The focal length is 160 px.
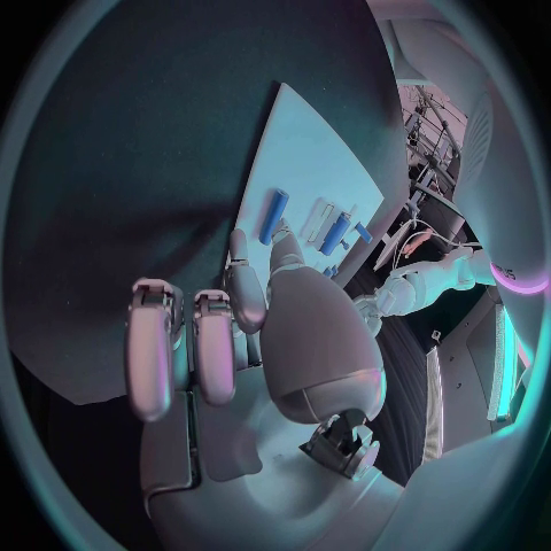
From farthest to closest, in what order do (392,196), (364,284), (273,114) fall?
(364,284)
(392,196)
(273,114)

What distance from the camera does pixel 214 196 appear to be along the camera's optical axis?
0.383 feet

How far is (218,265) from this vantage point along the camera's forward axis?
0.555 feet

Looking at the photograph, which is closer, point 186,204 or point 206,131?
point 206,131

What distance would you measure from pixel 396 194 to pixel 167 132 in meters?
0.581

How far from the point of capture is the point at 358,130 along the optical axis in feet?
0.475

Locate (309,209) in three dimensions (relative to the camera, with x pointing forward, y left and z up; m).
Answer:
(0.190, -0.049, 0.067)

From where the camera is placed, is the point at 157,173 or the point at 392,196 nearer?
the point at 157,173

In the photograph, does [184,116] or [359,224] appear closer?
[184,116]

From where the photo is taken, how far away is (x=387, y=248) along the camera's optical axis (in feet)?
4.605

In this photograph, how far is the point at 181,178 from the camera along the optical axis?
0.302ft

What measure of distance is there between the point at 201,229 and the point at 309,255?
192 millimetres

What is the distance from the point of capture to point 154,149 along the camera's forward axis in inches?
2.71

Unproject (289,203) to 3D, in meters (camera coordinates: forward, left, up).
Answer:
(0.165, -0.020, 0.063)

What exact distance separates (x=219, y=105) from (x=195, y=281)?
140mm

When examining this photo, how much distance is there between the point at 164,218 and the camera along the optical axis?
0.334ft

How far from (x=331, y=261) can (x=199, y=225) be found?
1.042 feet

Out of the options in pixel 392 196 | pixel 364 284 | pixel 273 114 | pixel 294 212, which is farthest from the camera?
pixel 364 284

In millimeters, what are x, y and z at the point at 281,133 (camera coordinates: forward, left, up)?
(107, -9, 92)

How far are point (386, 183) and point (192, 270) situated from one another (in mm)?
413

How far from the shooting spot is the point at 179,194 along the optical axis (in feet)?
0.323

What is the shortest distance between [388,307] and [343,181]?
1.029 ft

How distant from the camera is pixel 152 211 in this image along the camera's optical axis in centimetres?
9.2
